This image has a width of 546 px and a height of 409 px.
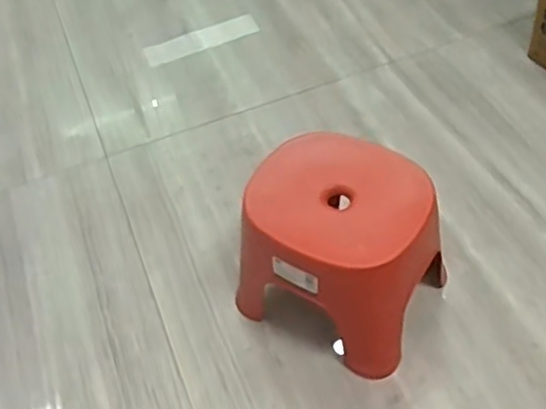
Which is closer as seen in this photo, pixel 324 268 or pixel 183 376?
pixel 324 268

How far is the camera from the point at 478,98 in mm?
1170

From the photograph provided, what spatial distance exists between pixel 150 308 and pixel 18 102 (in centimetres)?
56.2

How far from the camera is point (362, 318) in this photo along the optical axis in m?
0.767

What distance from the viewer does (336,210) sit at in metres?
0.769

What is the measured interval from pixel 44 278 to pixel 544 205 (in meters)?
0.752

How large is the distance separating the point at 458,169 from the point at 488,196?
0.222 feet

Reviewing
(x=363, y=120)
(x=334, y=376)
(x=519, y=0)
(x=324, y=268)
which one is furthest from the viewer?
(x=519, y=0)

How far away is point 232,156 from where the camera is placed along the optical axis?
3.668 feet

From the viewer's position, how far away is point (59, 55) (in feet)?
4.434

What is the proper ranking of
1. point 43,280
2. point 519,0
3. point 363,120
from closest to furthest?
point 43,280
point 363,120
point 519,0

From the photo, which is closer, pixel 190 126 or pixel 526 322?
pixel 526 322

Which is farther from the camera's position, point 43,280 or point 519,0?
point 519,0

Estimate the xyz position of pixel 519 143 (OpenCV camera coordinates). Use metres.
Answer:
(0.405, -0.100, 1.079)

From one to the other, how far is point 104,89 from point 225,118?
0.254 metres

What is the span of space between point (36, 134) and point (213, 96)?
0.319m

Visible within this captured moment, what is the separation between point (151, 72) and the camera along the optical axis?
129.2 cm

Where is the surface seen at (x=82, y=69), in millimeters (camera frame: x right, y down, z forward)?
(-370, -263, 1312)

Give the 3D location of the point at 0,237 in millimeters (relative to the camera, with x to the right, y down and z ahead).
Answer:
(-419, 51, 1042)

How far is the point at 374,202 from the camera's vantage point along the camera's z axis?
775 mm

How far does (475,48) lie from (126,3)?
75.3 centimetres

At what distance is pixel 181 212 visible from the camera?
3.428 ft

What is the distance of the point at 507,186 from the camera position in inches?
40.44
